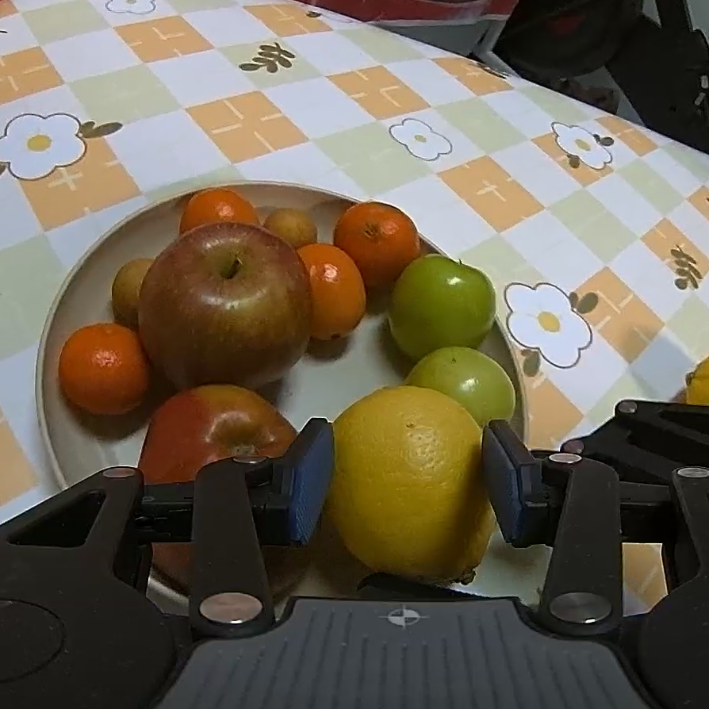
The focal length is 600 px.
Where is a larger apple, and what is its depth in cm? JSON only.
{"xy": [225, 299], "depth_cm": 18.4}
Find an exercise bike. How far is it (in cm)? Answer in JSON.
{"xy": [577, 20], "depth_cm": 129.1}
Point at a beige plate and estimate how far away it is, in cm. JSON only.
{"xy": [327, 381], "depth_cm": 24.8}
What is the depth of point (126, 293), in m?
0.216
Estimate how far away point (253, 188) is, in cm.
26.9
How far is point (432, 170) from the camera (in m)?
0.367
